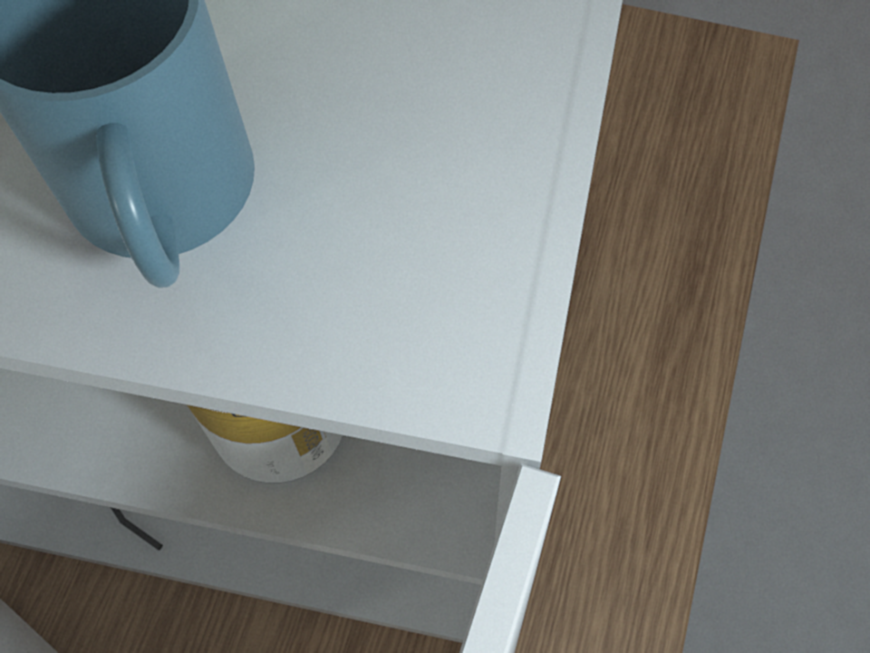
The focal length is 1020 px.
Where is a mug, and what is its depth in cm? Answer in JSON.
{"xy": [132, 113], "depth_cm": 31.1}
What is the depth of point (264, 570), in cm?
71.7
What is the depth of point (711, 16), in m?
1.768
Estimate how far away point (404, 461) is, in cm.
54.7
